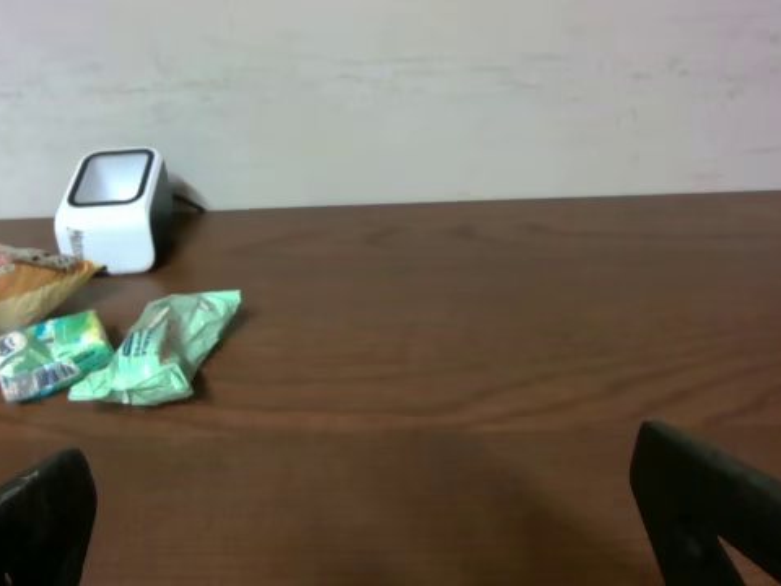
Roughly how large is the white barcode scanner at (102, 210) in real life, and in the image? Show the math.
Actual span ≈ 10.3 cm
Opposite edges: (57, 210), (171, 210)
Span in the image = 171 - 57 = 114 px
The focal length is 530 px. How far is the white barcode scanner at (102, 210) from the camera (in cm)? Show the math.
Distance = focal length * actual span / span in the image = 530 * 10.3 / 114 = 47.9 cm
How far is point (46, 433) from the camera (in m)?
0.328
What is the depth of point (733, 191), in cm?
58.9
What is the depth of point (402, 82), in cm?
53.7
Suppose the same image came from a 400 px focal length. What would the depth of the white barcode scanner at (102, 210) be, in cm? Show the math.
Distance = focal length * actual span / span in the image = 400 * 10.3 / 114 = 36.1 cm
